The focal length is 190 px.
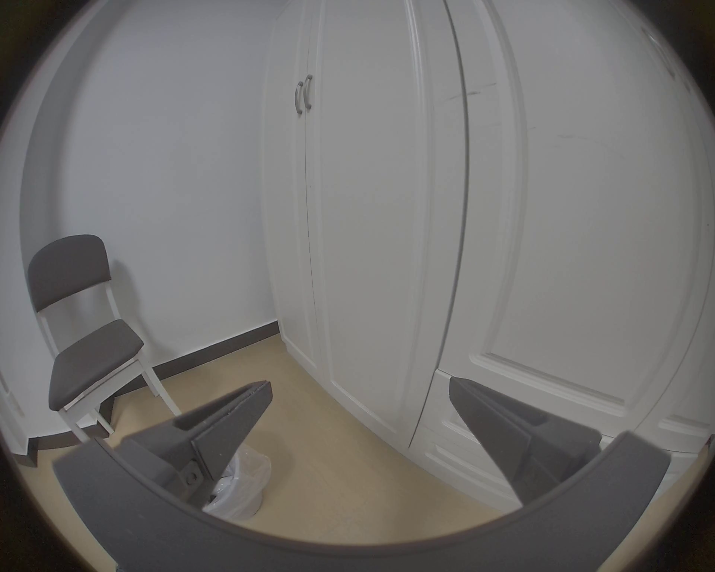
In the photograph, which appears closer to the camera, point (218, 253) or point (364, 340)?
point (364, 340)

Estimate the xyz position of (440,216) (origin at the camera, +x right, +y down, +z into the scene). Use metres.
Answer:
(0.121, -0.102, 0.257)

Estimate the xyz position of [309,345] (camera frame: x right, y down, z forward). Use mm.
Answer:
(-187, 227, 722)

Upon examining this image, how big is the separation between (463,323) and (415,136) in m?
0.296

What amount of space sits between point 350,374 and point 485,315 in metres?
0.435

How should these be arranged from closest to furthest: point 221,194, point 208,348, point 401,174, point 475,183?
point 475,183, point 401,174, point 221,194, point 208,348

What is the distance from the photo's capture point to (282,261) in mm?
702

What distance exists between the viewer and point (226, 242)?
84.8cm

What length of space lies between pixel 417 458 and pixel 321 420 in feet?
1.228

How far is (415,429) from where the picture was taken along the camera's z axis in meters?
0.411

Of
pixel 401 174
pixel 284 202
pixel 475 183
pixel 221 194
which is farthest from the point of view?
pixel 221 194

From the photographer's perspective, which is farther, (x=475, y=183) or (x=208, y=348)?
(x=208, y=348)

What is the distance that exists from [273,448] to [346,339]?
1.621 feet

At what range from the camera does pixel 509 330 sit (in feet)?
0.718

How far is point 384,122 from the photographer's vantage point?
268 millimetres

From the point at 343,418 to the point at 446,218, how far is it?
29.49 inches

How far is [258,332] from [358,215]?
102.3 centimetres

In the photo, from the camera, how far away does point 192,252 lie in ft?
2.419

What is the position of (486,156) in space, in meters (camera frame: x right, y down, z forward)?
(0.162, -0.164, 0.184)

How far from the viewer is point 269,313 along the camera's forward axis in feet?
3.635

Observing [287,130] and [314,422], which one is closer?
[287,130]

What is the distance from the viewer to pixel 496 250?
213 mm

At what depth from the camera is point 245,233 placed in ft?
2.966
